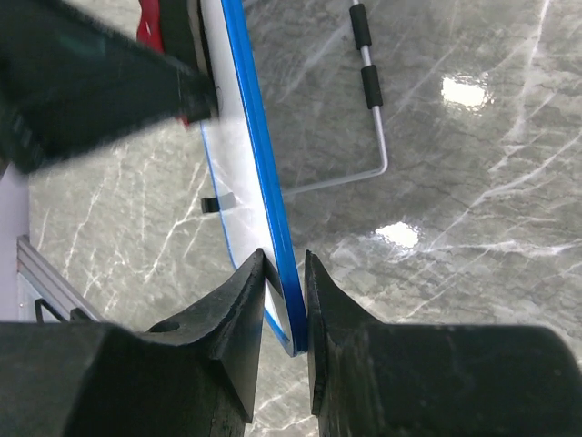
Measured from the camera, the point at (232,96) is 13.4 centimeters away.
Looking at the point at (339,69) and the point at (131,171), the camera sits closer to the point at (339,69).
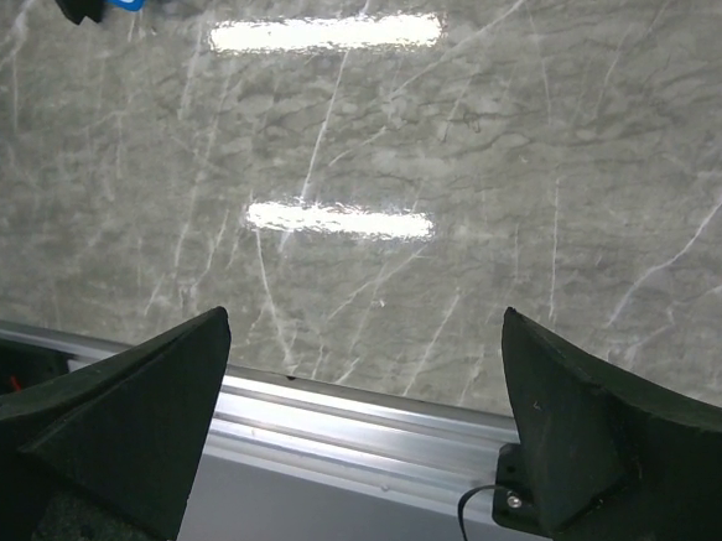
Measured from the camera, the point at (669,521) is 6.4 centimeters away.
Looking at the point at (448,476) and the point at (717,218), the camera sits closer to the point at (717,218).
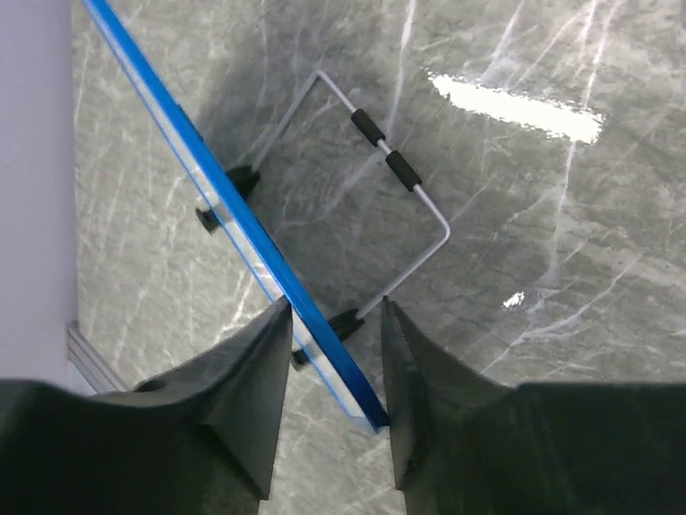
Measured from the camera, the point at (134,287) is 53.1 centimeters away.
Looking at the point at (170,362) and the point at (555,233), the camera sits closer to the point at (555,233).
